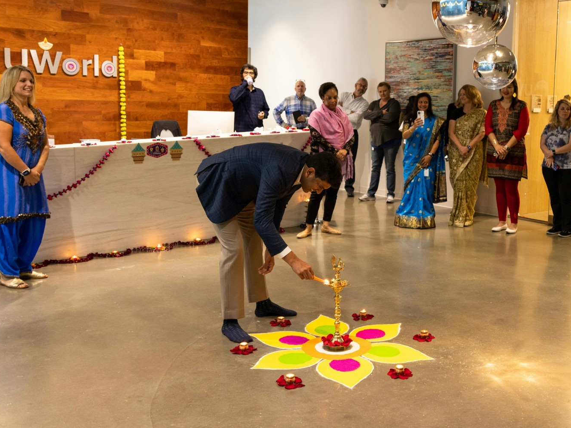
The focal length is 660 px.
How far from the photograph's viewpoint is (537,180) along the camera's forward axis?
7758 millimetres

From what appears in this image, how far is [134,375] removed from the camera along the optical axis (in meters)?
3.45

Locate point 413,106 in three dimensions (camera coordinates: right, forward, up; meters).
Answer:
(1.48, 7.58, 1.25)

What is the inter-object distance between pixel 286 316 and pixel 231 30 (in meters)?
5.73

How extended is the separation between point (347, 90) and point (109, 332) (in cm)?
688

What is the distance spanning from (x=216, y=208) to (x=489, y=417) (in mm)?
1816

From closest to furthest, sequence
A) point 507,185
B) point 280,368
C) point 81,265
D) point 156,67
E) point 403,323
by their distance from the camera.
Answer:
point 280,368 < point 403,323 < point 81,265 < point 507,185 < point 156,67

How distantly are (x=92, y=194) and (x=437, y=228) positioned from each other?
372cm

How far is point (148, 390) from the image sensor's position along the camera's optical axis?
129 inches

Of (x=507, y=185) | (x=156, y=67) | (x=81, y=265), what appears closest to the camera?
(x=81, y=265)

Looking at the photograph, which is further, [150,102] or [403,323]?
[150,102]

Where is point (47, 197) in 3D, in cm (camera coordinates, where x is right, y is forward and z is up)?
(-202, 560, 14)

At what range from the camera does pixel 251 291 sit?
14.2ft

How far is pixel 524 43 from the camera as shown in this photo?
299 inches

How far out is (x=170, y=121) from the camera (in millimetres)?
8100

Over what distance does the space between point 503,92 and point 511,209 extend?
49.6 inches

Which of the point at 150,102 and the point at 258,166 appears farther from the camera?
the point at 150,102

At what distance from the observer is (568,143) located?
21.8 feet

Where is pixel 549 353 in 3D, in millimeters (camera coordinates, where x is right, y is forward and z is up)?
(1499, 3713, -794)

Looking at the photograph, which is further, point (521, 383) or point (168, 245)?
point (168, 245)

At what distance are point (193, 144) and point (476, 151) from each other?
3.19m

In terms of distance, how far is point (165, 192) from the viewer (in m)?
6.24

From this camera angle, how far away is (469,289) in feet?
16.2
